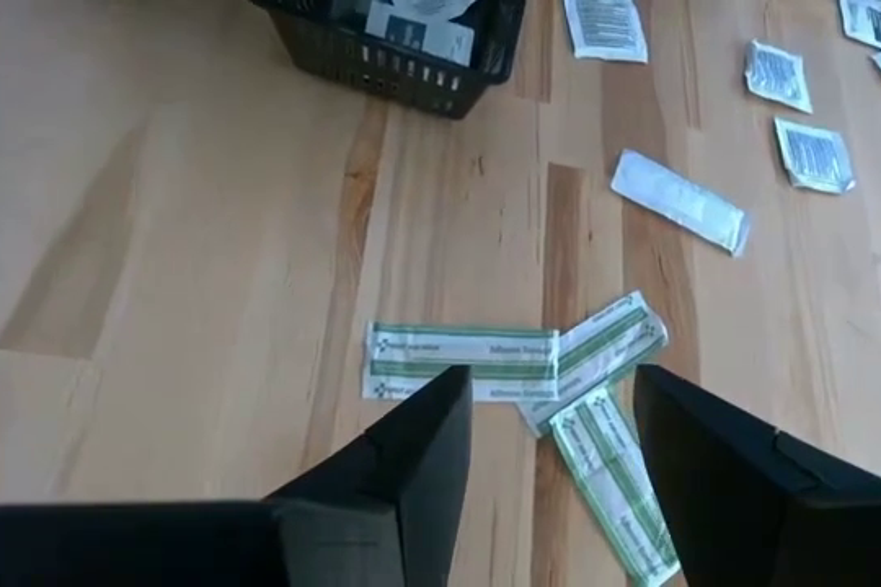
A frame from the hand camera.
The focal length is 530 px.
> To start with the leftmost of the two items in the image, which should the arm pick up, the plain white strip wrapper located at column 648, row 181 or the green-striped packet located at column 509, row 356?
the green-striped packet
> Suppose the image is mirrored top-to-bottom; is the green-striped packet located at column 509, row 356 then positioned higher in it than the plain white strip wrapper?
yes
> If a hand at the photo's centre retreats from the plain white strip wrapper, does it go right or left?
left
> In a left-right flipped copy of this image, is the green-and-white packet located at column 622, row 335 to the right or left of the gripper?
left
